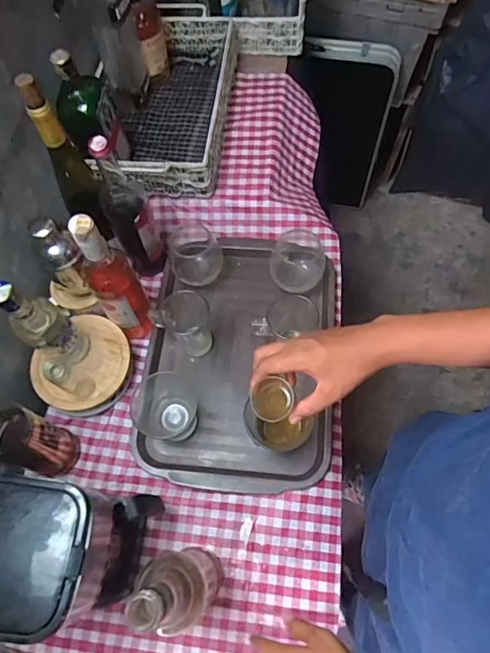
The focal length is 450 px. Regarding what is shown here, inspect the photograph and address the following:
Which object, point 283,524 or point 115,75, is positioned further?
point 115,75

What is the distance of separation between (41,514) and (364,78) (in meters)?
1.290

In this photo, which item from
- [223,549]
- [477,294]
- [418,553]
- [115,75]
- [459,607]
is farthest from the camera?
[477,294]

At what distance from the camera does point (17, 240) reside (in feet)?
2.176

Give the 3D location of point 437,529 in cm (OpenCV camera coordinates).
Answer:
(14.4, 15.2, 33.6)

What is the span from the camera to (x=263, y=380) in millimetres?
486

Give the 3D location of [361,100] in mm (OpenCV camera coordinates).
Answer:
(343, -665, 1323)

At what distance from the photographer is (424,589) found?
13.09 inches

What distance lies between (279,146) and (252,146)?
0.053 meters

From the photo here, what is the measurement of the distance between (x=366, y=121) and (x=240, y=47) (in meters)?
0.589

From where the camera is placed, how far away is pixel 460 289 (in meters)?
1.517

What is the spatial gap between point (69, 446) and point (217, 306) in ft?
1.057

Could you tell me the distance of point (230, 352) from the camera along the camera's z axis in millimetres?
755

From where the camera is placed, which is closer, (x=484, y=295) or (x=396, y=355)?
(x=396, y=355)

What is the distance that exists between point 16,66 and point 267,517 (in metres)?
0.737

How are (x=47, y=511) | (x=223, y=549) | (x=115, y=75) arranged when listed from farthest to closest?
(x=115, y=75), (x=223, y=549), (x=47, y=511)

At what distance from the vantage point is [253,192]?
82.2cm

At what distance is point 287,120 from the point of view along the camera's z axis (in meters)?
0.899

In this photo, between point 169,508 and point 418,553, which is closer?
point 418,553

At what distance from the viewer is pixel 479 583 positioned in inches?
10.72

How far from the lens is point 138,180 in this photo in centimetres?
78.9

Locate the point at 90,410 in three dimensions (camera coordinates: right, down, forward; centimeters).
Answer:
(-24.1, 13.0, 70.2)

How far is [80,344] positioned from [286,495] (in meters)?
0.388
